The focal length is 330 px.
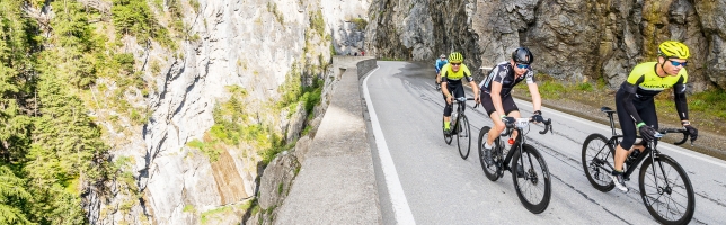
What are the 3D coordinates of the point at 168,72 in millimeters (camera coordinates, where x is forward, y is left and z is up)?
(46529, 27327, 5622)

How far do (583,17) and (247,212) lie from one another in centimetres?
4615

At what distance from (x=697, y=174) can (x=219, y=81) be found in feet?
198

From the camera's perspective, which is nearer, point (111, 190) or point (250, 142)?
point (111, 190)

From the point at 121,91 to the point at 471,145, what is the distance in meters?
45.4

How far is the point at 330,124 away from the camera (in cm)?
576

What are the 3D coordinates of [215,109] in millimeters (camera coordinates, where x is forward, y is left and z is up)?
(55136, 24453, 476)

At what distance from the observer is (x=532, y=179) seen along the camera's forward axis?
3533mm

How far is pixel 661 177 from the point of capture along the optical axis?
11.4 feet

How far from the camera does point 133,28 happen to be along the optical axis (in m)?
42.7

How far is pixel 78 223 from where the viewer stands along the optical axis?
2790 centimetres

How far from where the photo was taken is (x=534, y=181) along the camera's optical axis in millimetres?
3498

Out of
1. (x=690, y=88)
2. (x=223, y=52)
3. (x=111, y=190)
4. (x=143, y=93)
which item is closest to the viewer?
(x=690, y=88)

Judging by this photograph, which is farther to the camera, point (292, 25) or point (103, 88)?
point (292, 25)

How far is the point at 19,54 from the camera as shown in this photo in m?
32.8

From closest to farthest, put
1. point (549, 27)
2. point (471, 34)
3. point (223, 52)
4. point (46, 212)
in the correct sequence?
point (549, 27) < point (471, 34) < point (46, 212) < point (223, 52)

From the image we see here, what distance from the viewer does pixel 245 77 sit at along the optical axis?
2459 inches

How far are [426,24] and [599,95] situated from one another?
3168cm

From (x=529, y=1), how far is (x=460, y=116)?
15391 millimetres

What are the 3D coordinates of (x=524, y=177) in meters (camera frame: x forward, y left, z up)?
(3.65, -1.74, -0.70)

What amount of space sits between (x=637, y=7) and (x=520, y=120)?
14275 millimetres

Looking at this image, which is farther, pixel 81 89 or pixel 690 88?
pixel 81 89

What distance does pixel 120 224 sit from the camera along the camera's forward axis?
34.7 metres
